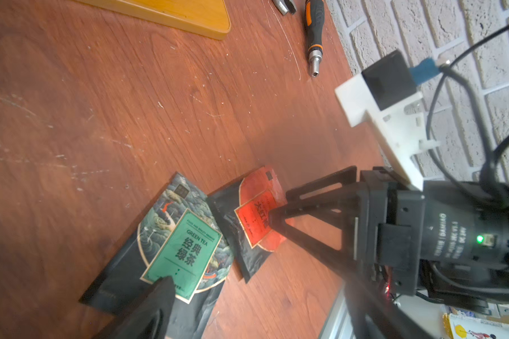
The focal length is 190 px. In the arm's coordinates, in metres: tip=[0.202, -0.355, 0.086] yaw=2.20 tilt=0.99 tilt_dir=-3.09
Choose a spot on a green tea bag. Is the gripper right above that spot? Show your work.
Green tea bag: at (182, 249)
Going straight down, the gripper lands at: (201, 267)
Gap right in the image ≈ -0.017 m
Gap up in the image ≈ 0.012 m
Image right, in the arm's axes = (cos(yaw), sin(yaw)) = (cos(2.20), sin(2.20)) = (-0.589, 0.808)
Image up, in the arm's axes = (-sin(yaw), cos(yaw)) = (-0.808, -0.589)
Move = gap right × image right + gap up × image up = -0.017 × (-0.589, 0.808) + 0.012 × (-0.808, -0.589) = (0.000, -0.021) m
Target = tip + move = (0.202, -0.355) + (0.000, -0.021) = (0.202, -0.376) m
Length of the move = √(0.000² + (-0.021)²) = 0.021 m
Lined up (within 0.02 m)? 0.021 ≥ 0.02, so no
